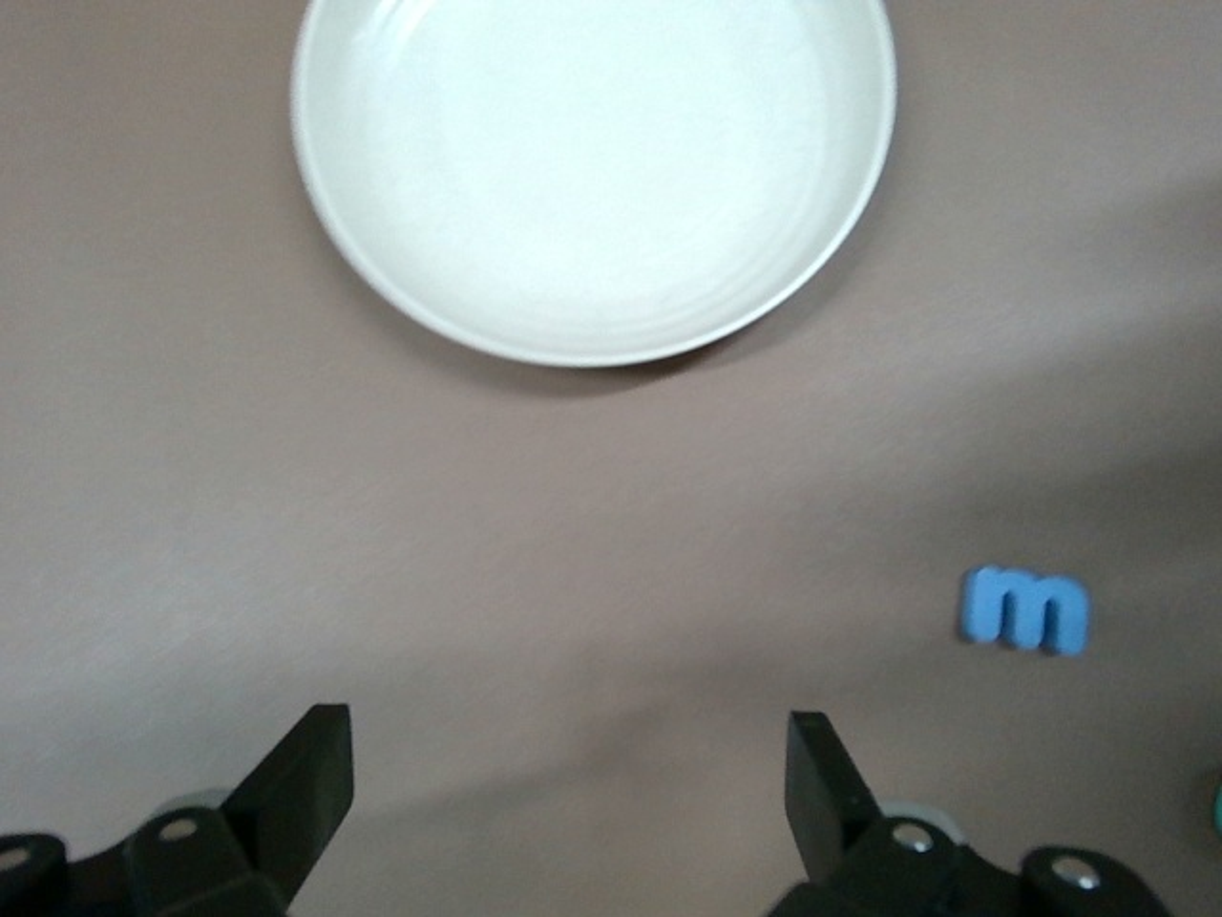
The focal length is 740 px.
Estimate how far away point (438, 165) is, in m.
0.264
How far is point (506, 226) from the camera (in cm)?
26.3
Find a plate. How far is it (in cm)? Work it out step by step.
Position in the image: (575, 182)
Edges: (306, 183), (875, 183)
Size in the image = 875 − 306 = 569 px
Actual size ≈ 18.5 cm
Depth = focal length × actual size / size in the image = 740 × 18.5 / 569 = 24.1 cm
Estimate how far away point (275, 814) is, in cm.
11.8
